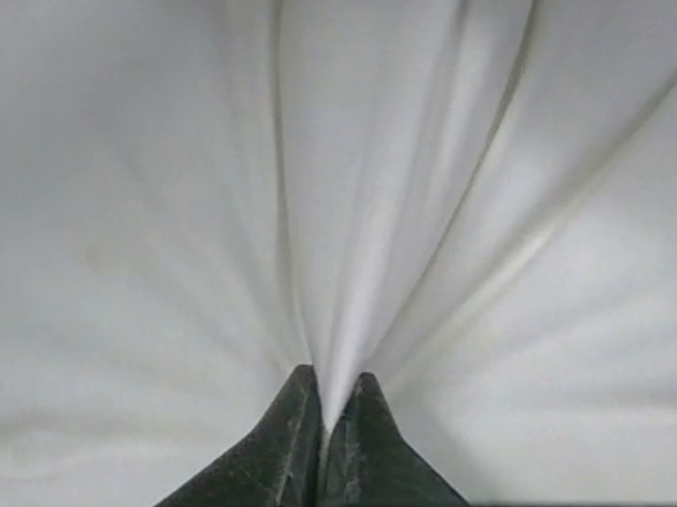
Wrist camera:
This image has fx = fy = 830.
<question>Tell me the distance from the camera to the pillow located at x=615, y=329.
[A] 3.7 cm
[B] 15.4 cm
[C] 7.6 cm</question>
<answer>B</answer>
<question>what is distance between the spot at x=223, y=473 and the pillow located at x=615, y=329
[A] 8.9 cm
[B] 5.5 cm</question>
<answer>A</answer>
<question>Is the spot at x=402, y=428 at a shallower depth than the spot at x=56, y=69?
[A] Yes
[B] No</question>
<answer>A</answer>
